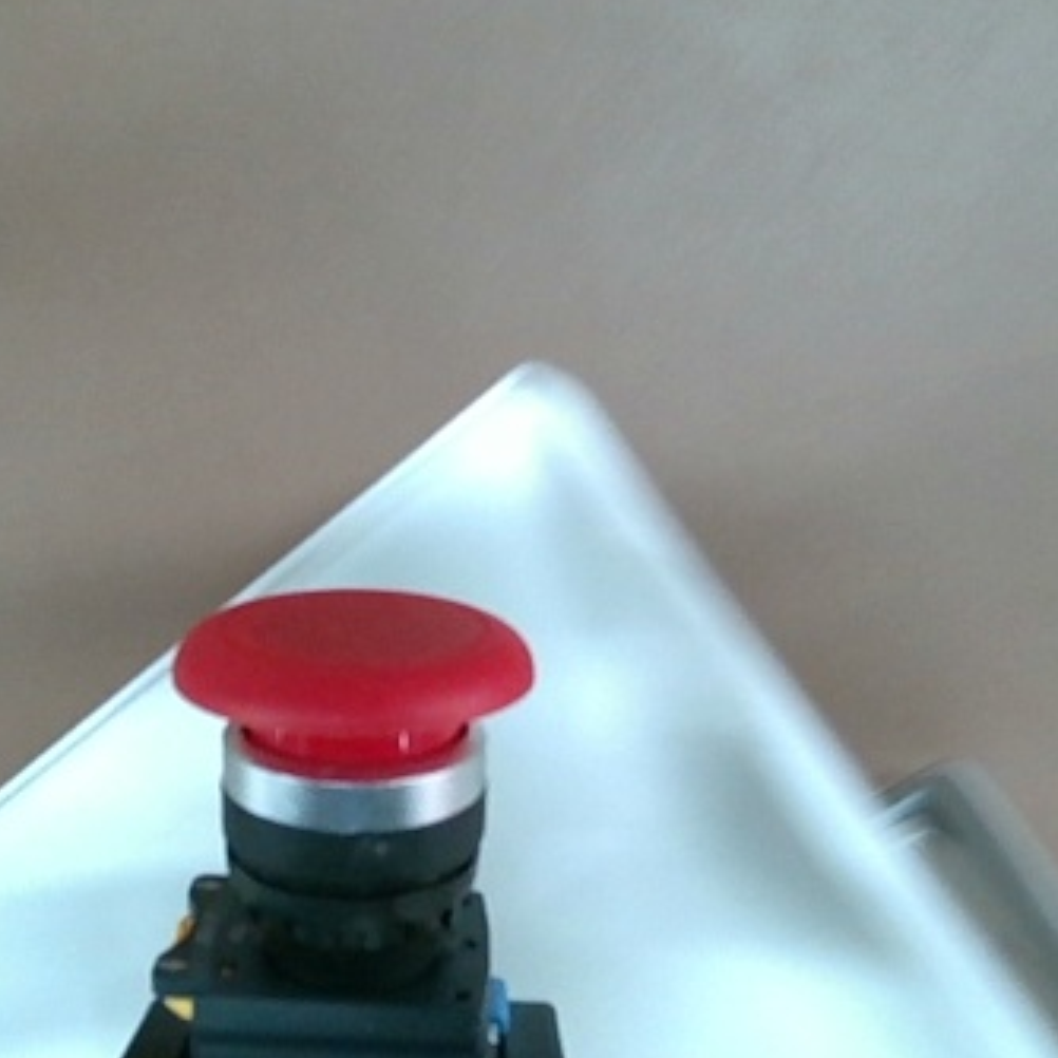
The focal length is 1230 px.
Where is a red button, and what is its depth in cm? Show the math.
Position in the image: (343, 682)
Endpoints: (178, 684), (530, 684)
Span in the image = 530 - 178 = 352 px
True span ≈ 3.8 cm
Depth = focal length * true span / span in the image = 1230 * 3.8 / 352 = 13.3 cm
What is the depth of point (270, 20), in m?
0.329
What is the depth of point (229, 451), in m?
0.362
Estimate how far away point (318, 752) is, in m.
0.127
